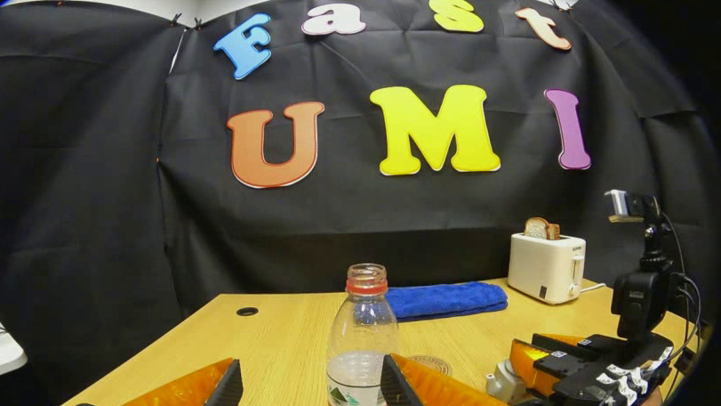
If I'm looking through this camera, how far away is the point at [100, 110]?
0.536 m
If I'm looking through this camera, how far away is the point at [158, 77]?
0.737 m
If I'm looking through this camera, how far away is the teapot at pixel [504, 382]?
0.213 m
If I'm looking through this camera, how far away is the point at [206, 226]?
0.744 m
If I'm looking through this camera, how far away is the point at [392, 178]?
0.741 m
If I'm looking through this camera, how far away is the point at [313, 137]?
0.767 m
